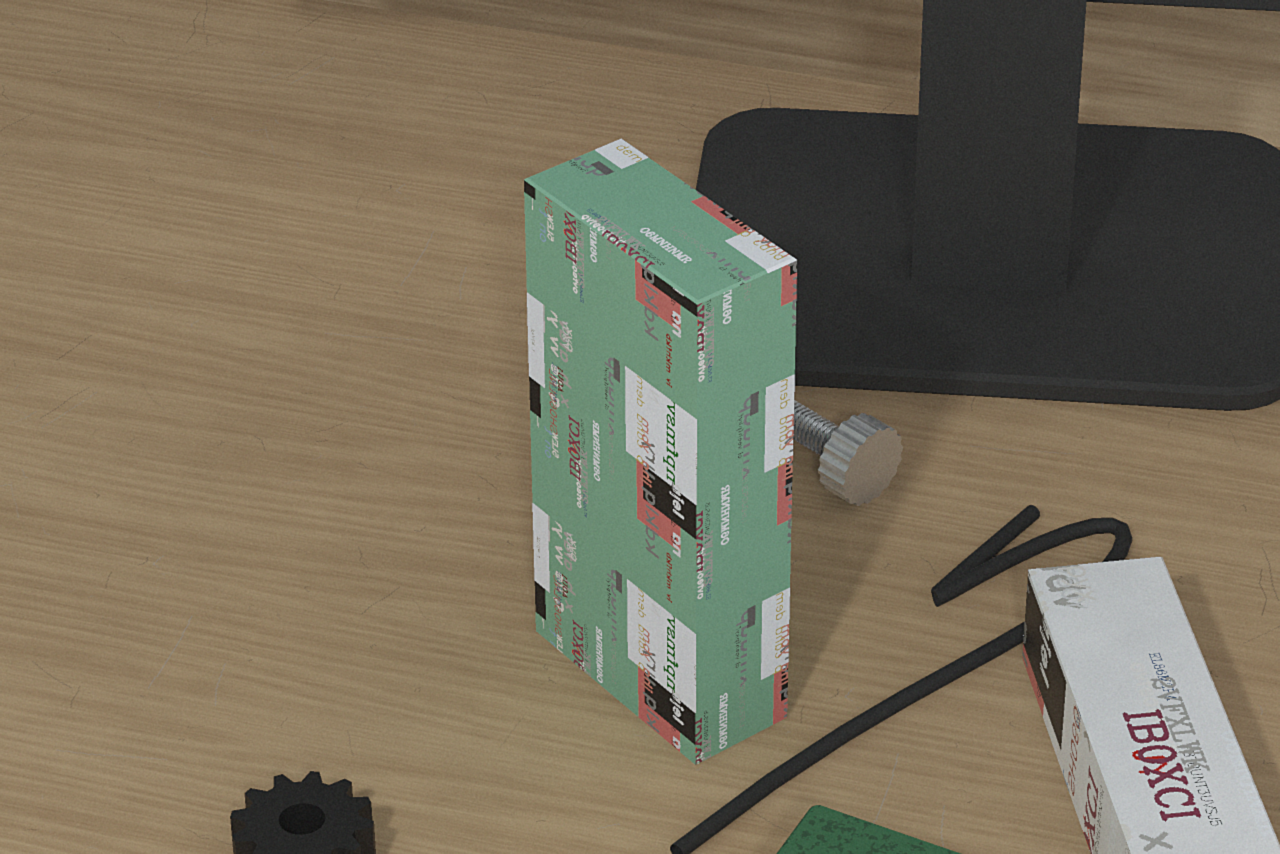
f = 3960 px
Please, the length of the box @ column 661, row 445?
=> 0.18 m or so.
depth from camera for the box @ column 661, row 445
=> I'd estimate 1.16 m.
